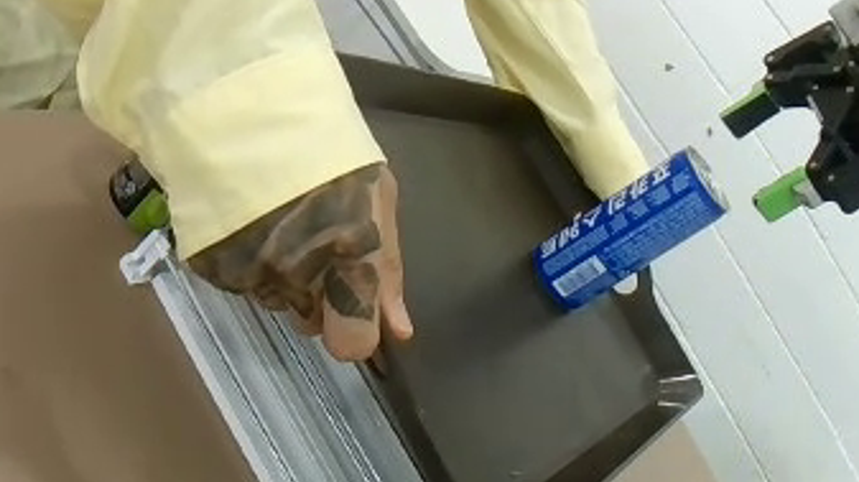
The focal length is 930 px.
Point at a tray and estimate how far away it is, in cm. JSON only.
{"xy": [521, 401], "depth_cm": 54.6}
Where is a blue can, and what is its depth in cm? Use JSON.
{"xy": [674, 200], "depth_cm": 56.4}
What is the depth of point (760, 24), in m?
1.767
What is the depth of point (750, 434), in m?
1.972
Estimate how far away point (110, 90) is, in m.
0.365
